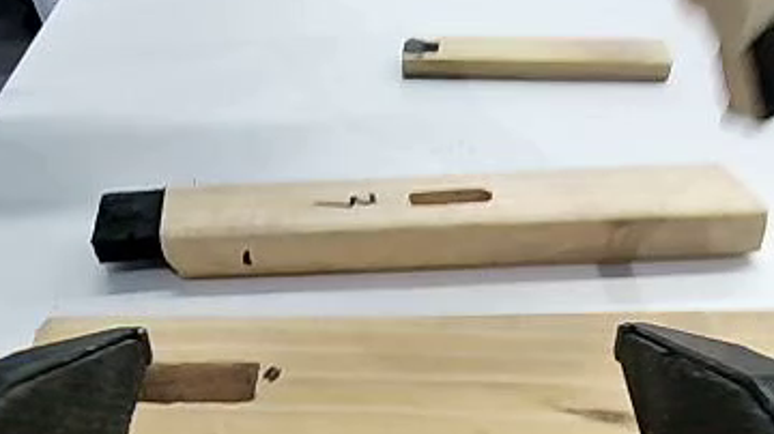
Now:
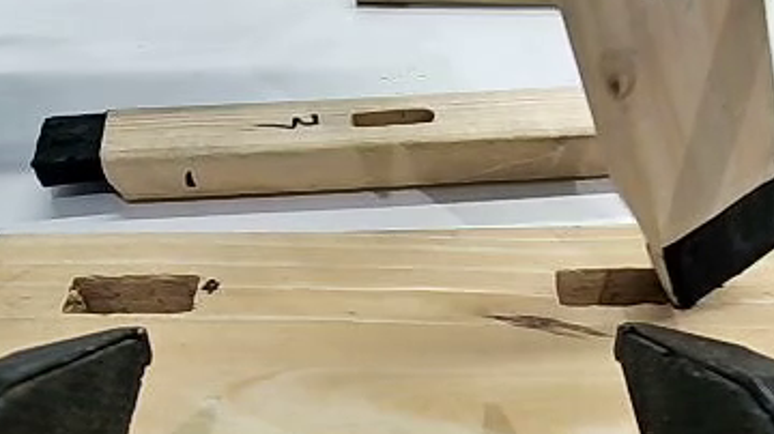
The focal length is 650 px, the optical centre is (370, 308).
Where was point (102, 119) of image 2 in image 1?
[159, 195]
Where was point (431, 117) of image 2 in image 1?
[488, 197]
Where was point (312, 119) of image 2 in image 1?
[370, 198]
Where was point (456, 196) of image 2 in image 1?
[518, 280]
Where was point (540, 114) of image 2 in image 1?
[601, 196]
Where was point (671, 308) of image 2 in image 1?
hidden
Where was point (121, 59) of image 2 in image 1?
[173, 131]
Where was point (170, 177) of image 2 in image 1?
[228, 255]
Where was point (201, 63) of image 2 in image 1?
[251, 136]
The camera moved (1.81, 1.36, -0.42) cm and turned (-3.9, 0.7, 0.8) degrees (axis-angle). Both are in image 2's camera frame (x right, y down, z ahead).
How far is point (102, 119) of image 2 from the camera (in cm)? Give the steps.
In image 1: (159, 195)
Lens distortion: small
With the camera's turn undone = (159, 195) rotated by (3.9, -0.7, -0.8) degrees = (145, 151)
Shift in x = 145 - 102 = 43 px
Pixels from centre = 145 - 370 = -225 px
Depth = (focal length * move right - pixels from centre * move ahead) / shift = (650 * 1.81 - (-225) * (-0.42)) / 43 = (1176.5 - 94.5) / 43 = 1082 / 43 = 25.2 cm
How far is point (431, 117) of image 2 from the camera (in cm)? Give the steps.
In image 1: (488, 197)
Lens distortion: small
With the camera's turn undone = (488, 197) rotated by (3.9, -0.7, -0.8) degrees = (480, 150)
Shift in x = 480 - 431 = 49 px
Pixels from centre = 480 - 370 = 110 px
Depth = (focal length * move right - pixels from centre * move ahead) / shift = (650 * 1.81 - 110 * (-0.42)) / 49 = (1176.5 - (-46.2)) / 49 = 1222.7 / 49 = 25.0 cm
